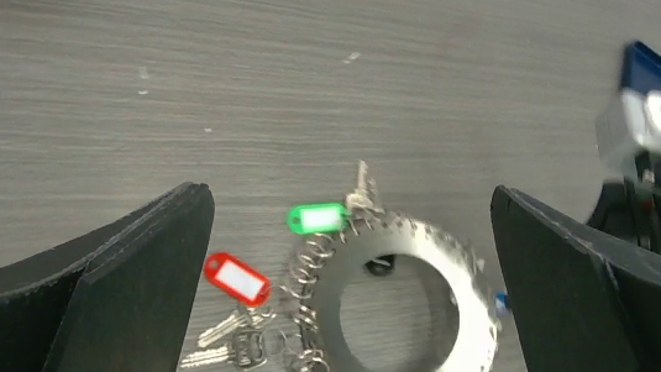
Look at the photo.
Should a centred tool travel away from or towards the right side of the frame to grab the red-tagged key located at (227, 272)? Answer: Away from.
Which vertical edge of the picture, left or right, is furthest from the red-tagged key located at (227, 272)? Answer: Right.
